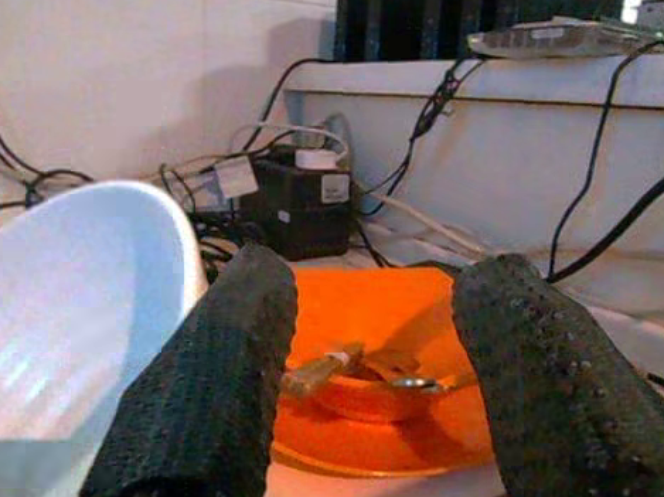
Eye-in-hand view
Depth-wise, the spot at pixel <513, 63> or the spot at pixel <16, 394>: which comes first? the spot at pixel <16, 394>
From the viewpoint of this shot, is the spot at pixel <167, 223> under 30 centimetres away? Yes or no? yes
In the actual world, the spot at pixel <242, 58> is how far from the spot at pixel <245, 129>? roughly 9.9 centimetres
